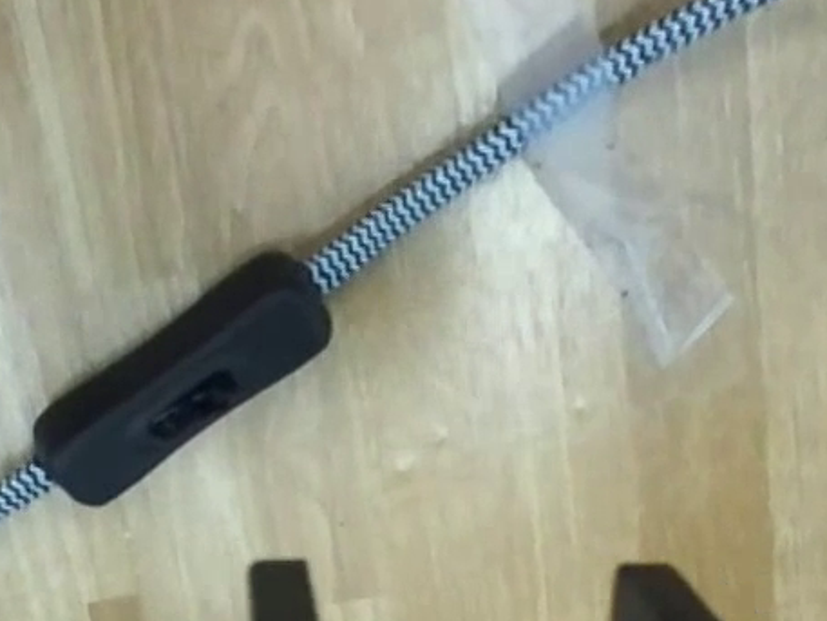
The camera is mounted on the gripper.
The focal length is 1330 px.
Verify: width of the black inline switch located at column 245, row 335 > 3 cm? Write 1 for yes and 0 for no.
0
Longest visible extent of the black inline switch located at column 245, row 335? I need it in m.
Probably 0.058 m.
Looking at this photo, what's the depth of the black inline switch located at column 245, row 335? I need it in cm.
23.3 cm from the camera.
